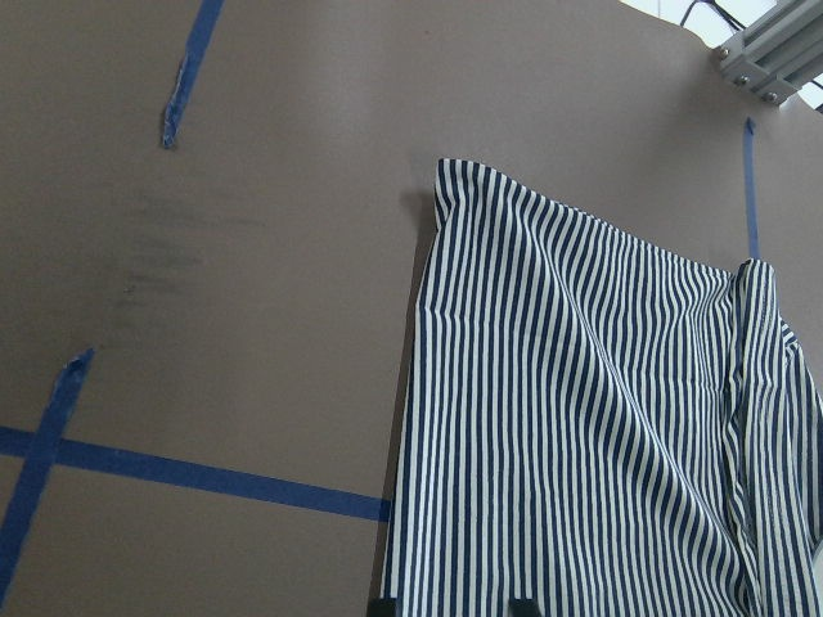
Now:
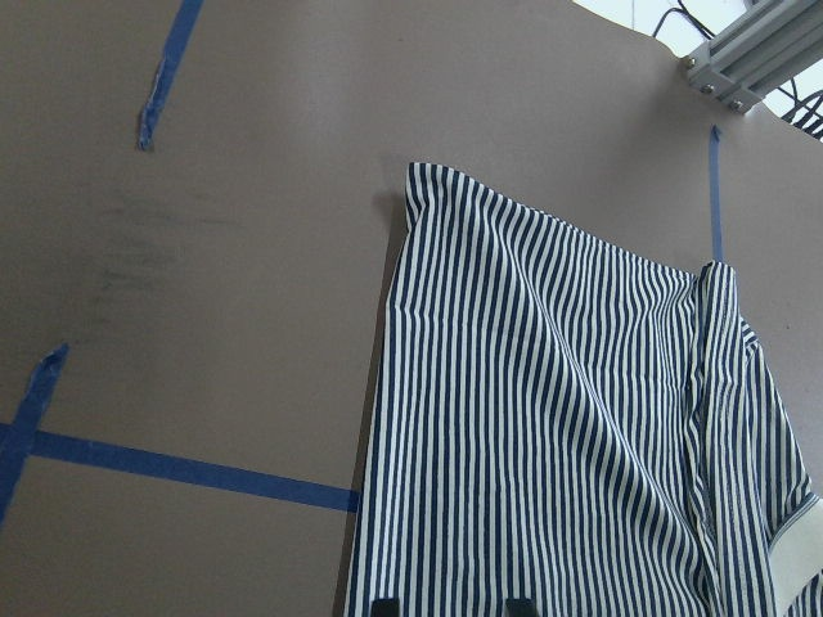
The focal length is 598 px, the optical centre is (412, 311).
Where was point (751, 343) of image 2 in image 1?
[791, 344]
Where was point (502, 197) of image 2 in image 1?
[535, 194]
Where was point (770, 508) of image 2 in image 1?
[813, 516]
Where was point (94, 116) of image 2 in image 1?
[117, 113]
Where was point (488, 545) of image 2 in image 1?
[523, 556]
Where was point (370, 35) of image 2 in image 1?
[397, 27]
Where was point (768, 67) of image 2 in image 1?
[803, 58]
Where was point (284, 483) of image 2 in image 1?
[314, 492]
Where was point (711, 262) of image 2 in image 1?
[749, 260]
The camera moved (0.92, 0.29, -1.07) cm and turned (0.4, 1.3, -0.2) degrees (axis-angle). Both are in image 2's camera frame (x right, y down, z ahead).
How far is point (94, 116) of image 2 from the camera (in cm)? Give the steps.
Match in image 1: (117, 113)
Lens distortion: small
With the camera's turn undone = (117, 113) rotated by (-0.4, -1.3, 0.2) degrees = (101, 114)
Parallax in x = 101 - 94 = 7 px, too small to triangulate
Depth ≈ 29.1 cm
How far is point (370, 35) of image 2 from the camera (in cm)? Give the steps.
Match in image 1: (397, 27)
Lens distortion: small
With the camera's turn undone = (397, 27) rotated by (-0.4, -1.3, 0.2) degrees = (384, 32)
Parallax in x = 384 - 370 = 14 px
Pixels from centre = 384 - 412 = -28 px
Depth = (focal length × move right - pixels from centre × move ahead) / parallax = (598 × 0.92 - (-28) × (-1.07)) / 14 = (550.16 - 29.96) / 14 = 520.2 / 14 = 37.2 cm
